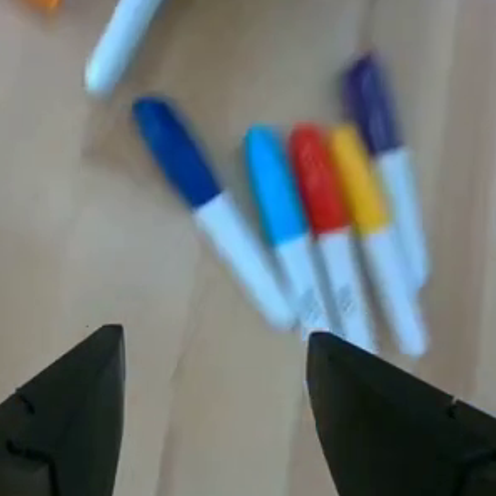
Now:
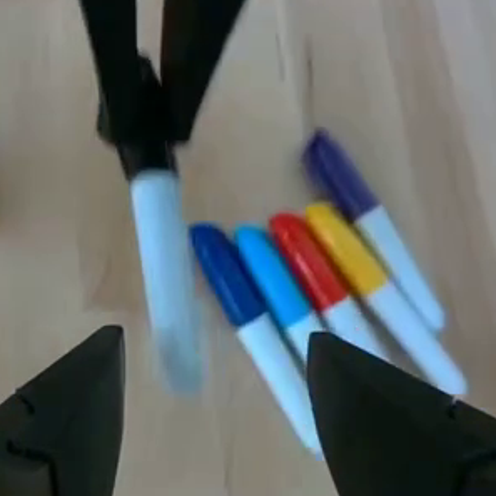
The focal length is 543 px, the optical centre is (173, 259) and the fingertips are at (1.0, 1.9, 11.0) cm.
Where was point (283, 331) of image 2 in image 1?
[272, 247]
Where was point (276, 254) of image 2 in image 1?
[287, 165]
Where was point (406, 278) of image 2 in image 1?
[406, 227]
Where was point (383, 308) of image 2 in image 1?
[374, 249]
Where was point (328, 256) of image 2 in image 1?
[338, 182]
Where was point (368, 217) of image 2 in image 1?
[389, 156]
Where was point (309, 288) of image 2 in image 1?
[309, 209]
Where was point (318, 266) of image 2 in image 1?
[325, 189]
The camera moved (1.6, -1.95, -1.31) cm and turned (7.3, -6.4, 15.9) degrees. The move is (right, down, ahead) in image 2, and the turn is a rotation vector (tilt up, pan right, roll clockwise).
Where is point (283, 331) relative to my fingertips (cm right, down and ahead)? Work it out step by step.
Match in image 1: (272, 247)
Lens distortion: small
Corrected for the turn = (272, 247) rotated by (-7.3, 6.4, -15.9) degrees = (338, 280)
Disparity in x = 338 - 283 = 55 px
Pixels from centre = 338 - 173 = 165 px
Depth = (focal length · move right - pixels from centre · move ahead) / disparity = (543 · 1.6 - 165 · (-1.31)) / 55 = (868.8 - (-216.15)) / 55 = 1084.95 / 55 = 19.7 cm
Right of the camera = (x - centre x) · depth / focal length = (283 - 173) · 19.7 / 543 = 4.0 cm
Down from the camera = (y - centre y) · depth / focal length = (331 - 259) · 19.7 / 543 = 2.6 cm
Offset = (right, down, depth) - fingertips = (4.0, 2.6, 19.7) - (1.0, 1.9, 11.0) = (3.0, 0.7, 8.7) cm
Would the fingertips close on that exact spot? no
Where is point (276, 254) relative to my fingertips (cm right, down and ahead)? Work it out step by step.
Match in image 1: (287, 165)
Lens distortion: small
Corrected for the turn = (287, 165) rotated by (-7.3, 6.4, -15.9) degrees = (328, 197)
Disparity in y = 197 - 254 = -57 px
Pixels from centre = 197 - 259 = -62 px
Depth = (focal length · move down - pixels from centre · move ahead) / disparity = (543 · (-1.95) - (-62) · (-1.31)) / (-57) = (-1058.85 - 81.22) / (-57) = -1140.07 / (-57) = 20.0 cm
Right of the camera = (x - centre x) · depth / focal length = (276 - 173) · 20.0 / 543 = 3.8 cm
Down from the camera = (y - centre y) · depth / focal length = (254 - 259) · 20.0 / 543 = -0.2 cm
Offset = (right, down, depth) - fingertips = (3.8, -0.2, 20.0) - (1.0, 1.9, 11.0) = (2.8, -2.1, 9.0) cm
Would the fingertips close on that exact spot? no
